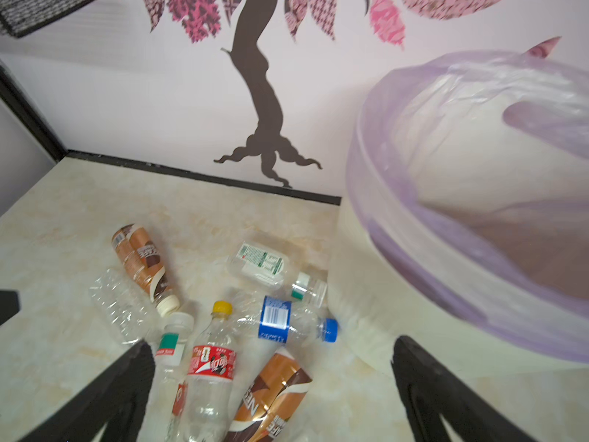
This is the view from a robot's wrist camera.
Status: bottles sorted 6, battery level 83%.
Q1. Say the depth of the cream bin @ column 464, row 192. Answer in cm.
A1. 37

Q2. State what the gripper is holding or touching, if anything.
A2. Nothing

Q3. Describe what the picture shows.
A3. Several plastic bottles lie on a light-coloured surface beside a large white bin lined with a translucent purple bag, in front of a wall decorated with a tree with pink leaves.

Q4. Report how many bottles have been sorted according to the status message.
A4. The status message says 6 bottles have been sorted.

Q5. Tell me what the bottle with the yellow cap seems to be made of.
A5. It seems to be made of clear plastic.

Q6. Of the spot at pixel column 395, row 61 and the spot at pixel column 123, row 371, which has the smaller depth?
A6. spot at pixel column 123, row 371

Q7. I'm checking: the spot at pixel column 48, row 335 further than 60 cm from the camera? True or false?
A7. False.

